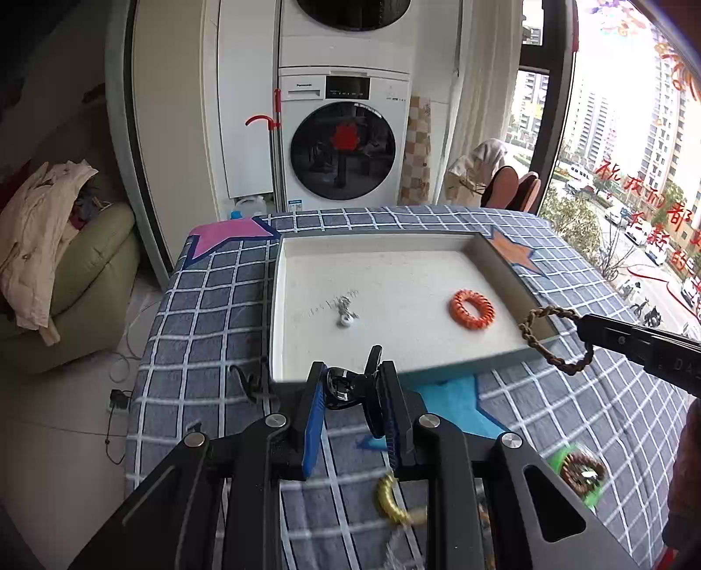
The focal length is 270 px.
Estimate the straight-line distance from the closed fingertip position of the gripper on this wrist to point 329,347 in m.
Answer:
0.123

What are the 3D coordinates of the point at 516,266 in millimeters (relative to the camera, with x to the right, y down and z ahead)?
(261, -53, 375)

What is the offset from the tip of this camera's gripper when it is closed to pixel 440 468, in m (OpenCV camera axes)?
(0.021, 0.006, -0.077)

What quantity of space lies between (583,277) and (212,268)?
63.5 cm

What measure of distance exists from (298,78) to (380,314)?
3.622ft

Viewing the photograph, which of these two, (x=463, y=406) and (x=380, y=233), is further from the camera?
(x=380, y=233)

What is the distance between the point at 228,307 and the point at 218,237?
17.1cm

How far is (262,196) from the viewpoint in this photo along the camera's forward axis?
3.907 feet

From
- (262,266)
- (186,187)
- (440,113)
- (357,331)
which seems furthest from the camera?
(440,113)

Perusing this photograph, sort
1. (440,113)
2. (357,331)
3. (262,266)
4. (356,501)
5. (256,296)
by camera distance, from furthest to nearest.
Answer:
(440,113)
(262,266)
(256,296)
(357,331)
(356,501)

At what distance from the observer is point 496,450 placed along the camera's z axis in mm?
60

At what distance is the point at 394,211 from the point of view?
47.5cm

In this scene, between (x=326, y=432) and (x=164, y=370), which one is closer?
(x=326, y=432)

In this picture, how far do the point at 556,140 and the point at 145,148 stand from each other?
5.267 feet

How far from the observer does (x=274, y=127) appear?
31.39 inches

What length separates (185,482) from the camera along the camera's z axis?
0.045 meters

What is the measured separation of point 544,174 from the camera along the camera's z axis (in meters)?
0.887

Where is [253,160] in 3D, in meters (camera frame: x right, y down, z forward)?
(-0.452, -0.632, 1.053)

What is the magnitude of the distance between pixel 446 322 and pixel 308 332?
5.76 inches

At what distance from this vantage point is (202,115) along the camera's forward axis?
2.050 feet

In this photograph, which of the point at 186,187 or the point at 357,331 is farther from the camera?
the point at 186,187

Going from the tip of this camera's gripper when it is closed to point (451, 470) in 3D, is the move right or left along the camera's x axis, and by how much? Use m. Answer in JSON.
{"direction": "right", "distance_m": 0.024}

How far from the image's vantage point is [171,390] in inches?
8.05

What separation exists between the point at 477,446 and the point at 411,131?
4.736ft

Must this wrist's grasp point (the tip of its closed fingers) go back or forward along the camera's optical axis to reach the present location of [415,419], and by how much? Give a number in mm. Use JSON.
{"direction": "back", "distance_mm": 53}

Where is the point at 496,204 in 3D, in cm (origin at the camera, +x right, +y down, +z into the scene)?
(52.5, -35.0, 85.4)

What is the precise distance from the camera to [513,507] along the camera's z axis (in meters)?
0.039
